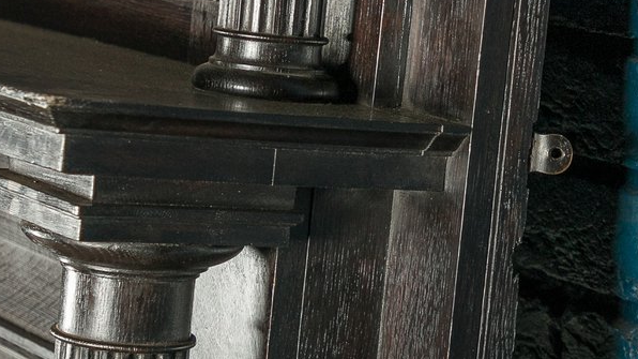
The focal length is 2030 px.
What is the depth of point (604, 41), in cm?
164.9
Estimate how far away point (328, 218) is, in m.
1.562
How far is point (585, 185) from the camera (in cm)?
166.6
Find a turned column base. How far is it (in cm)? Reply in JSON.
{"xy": [268, 68], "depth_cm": 154.7}
